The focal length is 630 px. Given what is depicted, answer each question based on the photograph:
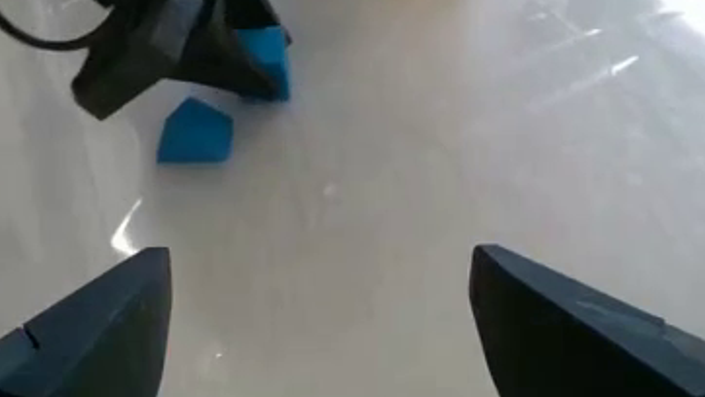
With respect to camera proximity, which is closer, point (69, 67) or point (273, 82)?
point (273, 82)

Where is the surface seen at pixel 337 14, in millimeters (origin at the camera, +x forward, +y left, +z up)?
(394, 10, 116)

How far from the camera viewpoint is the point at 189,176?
0.329 metres

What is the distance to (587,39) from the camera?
1.216ft

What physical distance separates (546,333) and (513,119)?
0.263 metres

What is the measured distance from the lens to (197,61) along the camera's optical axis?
1.006 feet

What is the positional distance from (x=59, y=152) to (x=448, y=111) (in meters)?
0.218

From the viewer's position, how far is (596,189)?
1.028ft

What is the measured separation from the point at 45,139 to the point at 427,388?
0.250 m

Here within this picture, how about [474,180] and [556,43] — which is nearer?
[474,180]

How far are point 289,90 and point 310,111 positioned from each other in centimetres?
2.1

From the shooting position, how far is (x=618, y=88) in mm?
349

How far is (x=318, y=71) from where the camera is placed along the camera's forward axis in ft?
1.204

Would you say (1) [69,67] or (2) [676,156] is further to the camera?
(1) [69,67]

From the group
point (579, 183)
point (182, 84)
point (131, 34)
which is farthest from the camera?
point (182, 84)

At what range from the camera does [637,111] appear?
0.339 m

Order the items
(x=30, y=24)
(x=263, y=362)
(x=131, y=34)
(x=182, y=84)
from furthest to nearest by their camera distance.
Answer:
(x=30, y=24)
(x=182, y=84)
(x=263, y=362)
(x=131, y=34)

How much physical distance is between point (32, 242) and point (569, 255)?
0.261 meters

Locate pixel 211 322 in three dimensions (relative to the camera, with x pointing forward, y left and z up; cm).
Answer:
(28.2, 6.4, -5.6)

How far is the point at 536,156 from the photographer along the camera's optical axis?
326mm

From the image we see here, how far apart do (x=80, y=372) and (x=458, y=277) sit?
0.239 metres

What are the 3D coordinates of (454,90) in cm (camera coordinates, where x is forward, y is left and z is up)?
(35.4, -5.5, 6.0)

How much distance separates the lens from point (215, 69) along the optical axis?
0.316m
